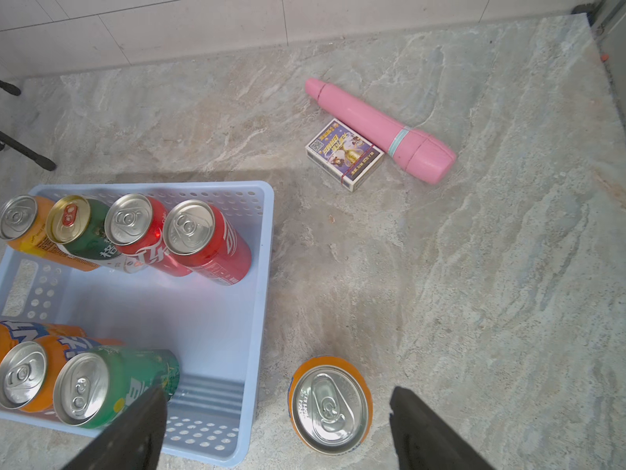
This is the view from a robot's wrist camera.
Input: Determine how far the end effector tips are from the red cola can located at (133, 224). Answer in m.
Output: Approximately 0.243 meters.
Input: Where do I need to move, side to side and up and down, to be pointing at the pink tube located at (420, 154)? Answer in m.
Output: 0.167 meters to the right, then 0.042 meters up.
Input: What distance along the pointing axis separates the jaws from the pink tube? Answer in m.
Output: Approximately 0.265 meters.
